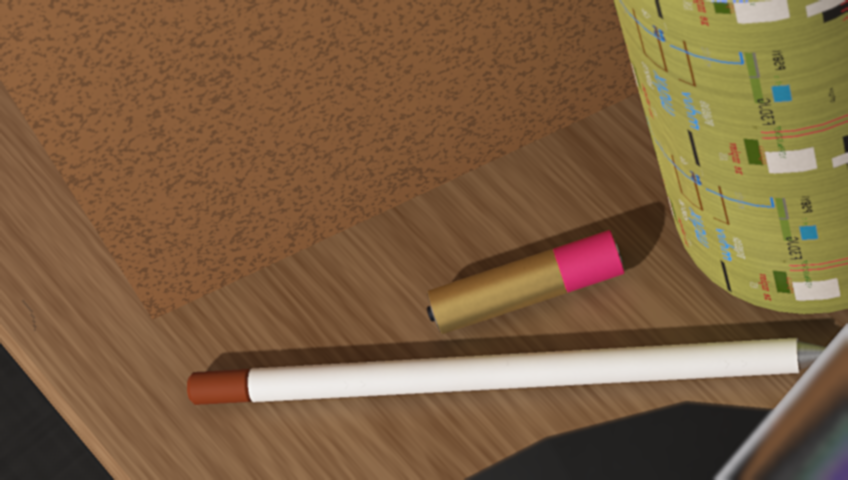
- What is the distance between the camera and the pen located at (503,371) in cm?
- 62.9 cm.
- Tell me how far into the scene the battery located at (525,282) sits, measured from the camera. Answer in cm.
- 63.5 cm.
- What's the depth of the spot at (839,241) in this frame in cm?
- 59.4 cm.
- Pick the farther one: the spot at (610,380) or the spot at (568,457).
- The spot at (610,380).
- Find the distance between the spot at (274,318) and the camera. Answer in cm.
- 65.6 cm.
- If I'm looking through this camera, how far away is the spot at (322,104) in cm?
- 62.2 cm.
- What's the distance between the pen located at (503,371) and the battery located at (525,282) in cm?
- 2.1 cm.
